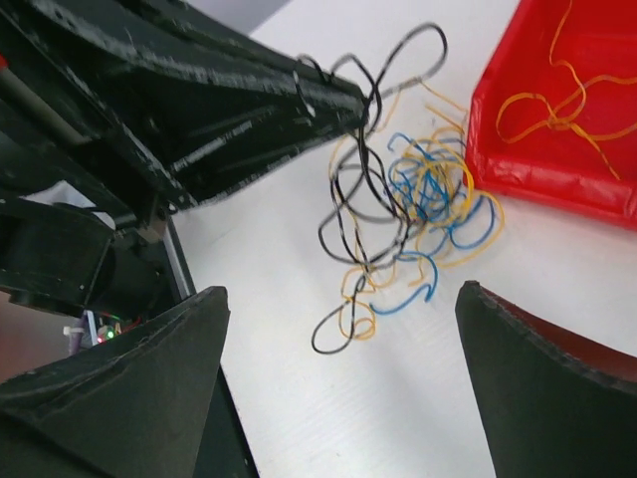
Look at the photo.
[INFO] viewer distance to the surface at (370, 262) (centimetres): 35
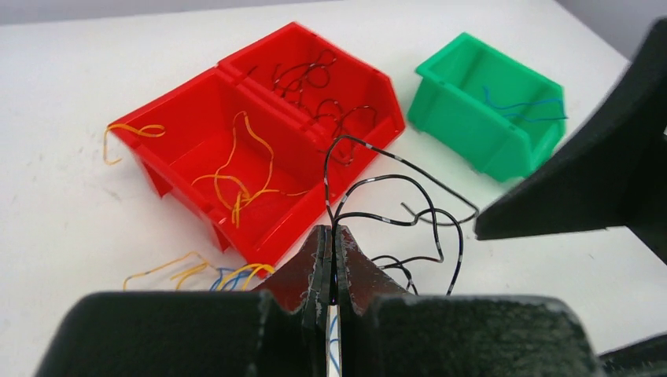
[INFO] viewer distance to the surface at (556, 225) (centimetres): 18
